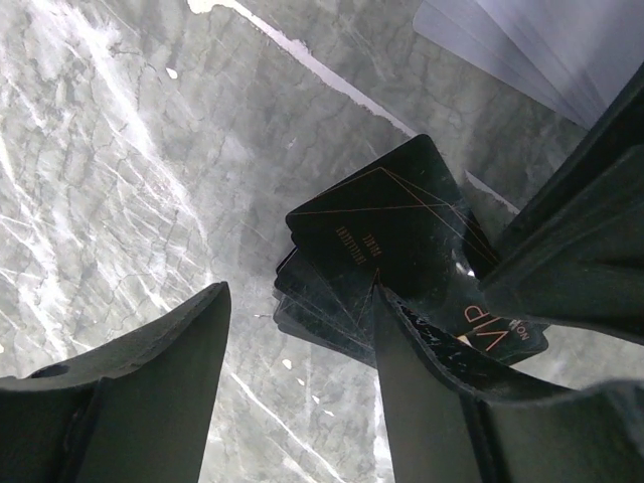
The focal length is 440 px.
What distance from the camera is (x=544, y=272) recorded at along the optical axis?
109 mm

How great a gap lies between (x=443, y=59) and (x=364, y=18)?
0.087 ft

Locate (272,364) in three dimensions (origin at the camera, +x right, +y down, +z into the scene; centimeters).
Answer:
(-2.0, 5.1, 17.8)

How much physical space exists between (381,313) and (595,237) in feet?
0.189

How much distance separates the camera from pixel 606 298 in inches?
4.16

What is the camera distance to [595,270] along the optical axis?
0.101m

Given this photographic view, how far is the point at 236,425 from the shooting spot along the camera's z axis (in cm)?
19.2

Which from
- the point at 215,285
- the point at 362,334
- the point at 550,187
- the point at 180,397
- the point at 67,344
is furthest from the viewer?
the point at 67,344

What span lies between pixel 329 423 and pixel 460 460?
13.6 centimetres

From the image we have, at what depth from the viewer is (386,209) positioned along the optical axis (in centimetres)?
14.1

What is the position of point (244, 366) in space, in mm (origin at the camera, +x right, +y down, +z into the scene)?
(-32, 52, 180)

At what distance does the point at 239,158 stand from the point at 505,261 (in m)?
0.090

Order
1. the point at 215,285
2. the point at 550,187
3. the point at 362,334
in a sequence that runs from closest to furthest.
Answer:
the point at 550,187 → the point at 215,285 → the point at 362,334

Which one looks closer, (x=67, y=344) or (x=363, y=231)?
(x=363, y=231)

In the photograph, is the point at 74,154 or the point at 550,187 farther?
the point at 74,154

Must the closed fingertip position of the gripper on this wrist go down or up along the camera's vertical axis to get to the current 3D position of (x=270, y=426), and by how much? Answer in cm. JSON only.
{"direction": "down", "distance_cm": 6.3}

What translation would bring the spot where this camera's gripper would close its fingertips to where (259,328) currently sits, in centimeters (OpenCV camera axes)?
(-1.7, 1.6, 2.3)

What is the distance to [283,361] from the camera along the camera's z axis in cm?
17.7

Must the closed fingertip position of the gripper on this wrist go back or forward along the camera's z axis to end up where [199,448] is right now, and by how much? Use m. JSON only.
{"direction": "back", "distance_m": 0.036}

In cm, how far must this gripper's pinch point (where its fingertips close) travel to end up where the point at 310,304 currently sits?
0.9

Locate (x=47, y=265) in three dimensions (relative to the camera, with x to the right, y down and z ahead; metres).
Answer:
(-0.111, 0.010, 0.173)

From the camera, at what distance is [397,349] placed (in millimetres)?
103

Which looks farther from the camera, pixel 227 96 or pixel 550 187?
pixel 227 96

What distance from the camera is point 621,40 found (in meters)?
0.118

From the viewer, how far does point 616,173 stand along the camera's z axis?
88 mm

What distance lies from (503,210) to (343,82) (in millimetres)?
67
